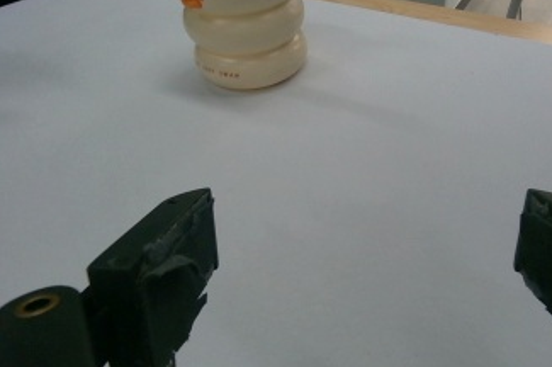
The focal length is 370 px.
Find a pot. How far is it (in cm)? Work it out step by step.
Position in the image: (245, 41)
Edges: (192, 39), (304, 39)
Apparent span = 304 − 192 = 112 px
Real span ≈ 9.3 cm
Depth = focal length × real span ÷ apparent span = 370 × 9.3 ÷ 112 = 30.7 cm
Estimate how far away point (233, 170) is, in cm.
25.8
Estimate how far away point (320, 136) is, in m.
0.279
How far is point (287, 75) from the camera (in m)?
0.323
